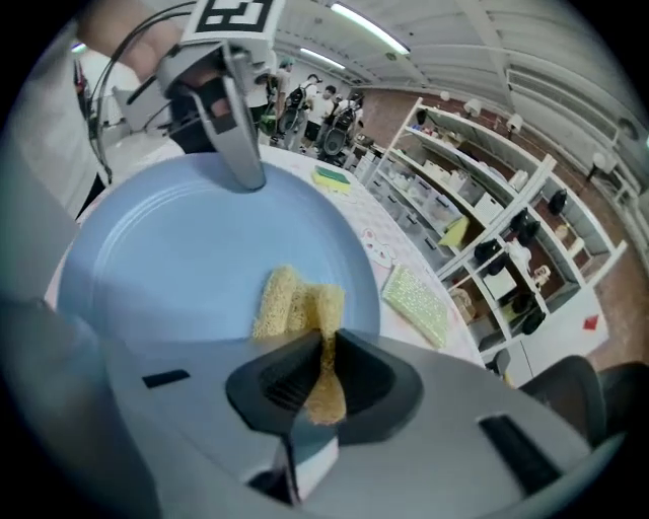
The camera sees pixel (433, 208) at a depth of 58.7 in.
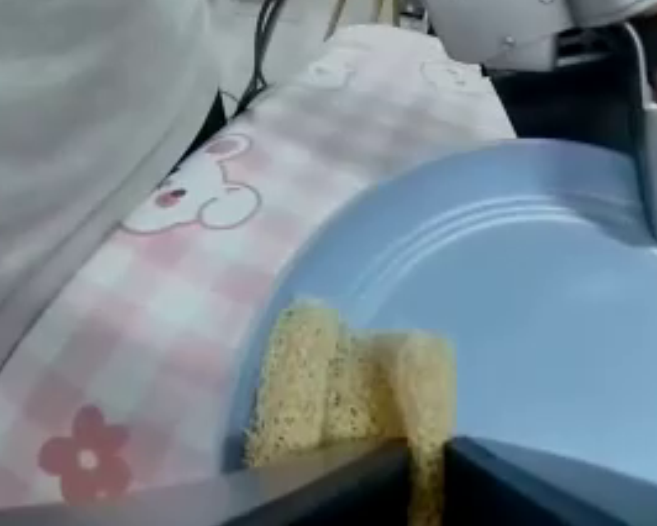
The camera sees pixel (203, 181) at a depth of 8.8 in.
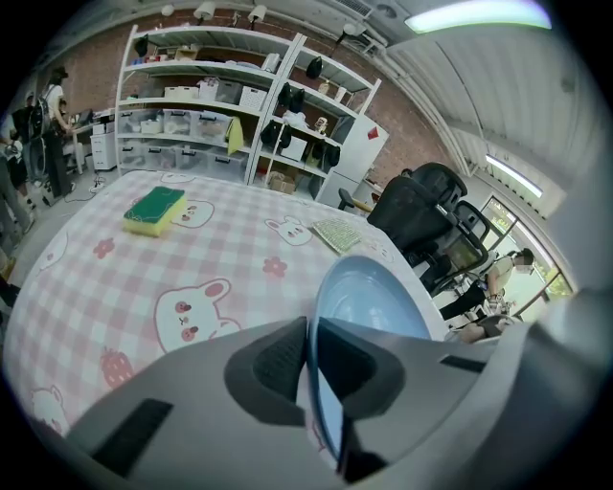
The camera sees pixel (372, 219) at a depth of 26.8 in.
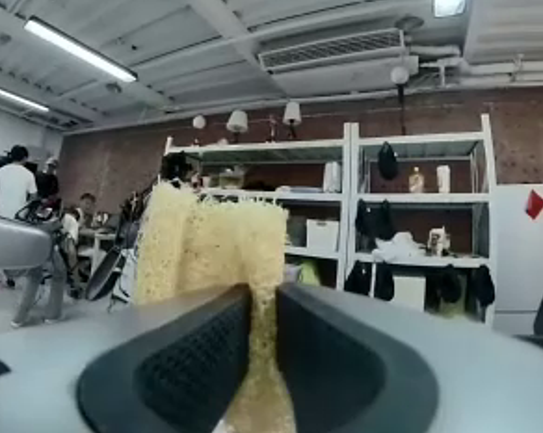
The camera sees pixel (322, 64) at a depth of 83.8 in.
